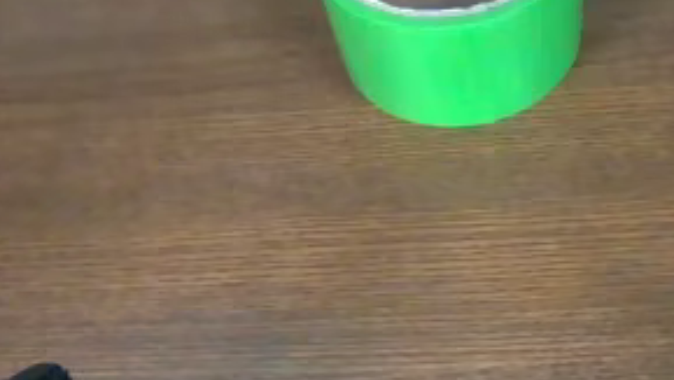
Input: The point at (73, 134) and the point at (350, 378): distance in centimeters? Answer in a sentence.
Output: The 3D distance between the point at (73, 134) and the point at (350, 378) comes to 14.4 cm.
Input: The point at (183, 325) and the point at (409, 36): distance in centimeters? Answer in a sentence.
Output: The 3D distance between the point at (183, 325) and the point at (409, 36) comes to 11.1 cm.
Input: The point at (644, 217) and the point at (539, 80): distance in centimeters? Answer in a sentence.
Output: The 3D distance between the point at (644, 217) and the point at (539, 80) comes to 5.7 cm.
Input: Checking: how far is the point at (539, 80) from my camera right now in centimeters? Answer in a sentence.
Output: The distance between the lens and the point at (539, 80) is 24.3 cm.
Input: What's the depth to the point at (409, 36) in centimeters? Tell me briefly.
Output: The scene depth at the point at (409, 36) is 22.1 cm.
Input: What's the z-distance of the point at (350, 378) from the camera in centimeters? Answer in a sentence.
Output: In camera coordinates, the point at (350, 378) has a depth of 22.0 cm.
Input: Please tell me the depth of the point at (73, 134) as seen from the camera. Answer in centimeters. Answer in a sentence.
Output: The camera is separated from the point at (73, 134) by 29.4 cm.
